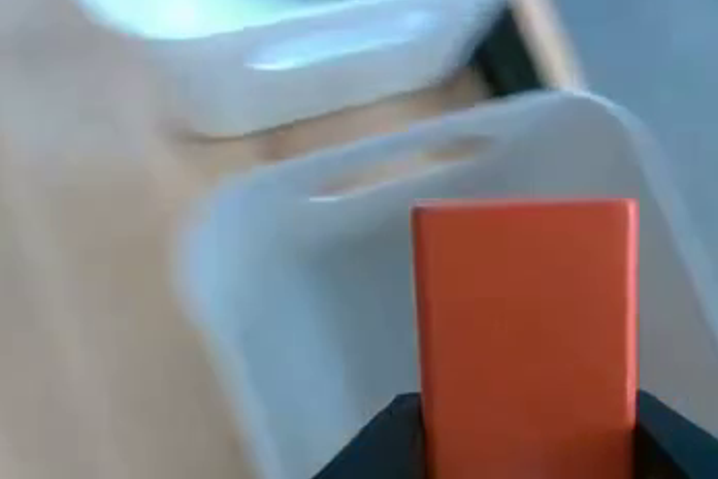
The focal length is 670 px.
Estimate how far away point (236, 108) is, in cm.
23.2
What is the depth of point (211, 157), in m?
0.257
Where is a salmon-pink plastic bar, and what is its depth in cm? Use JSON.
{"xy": [527, 399], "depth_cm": 8.8}
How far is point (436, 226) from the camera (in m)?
0.084
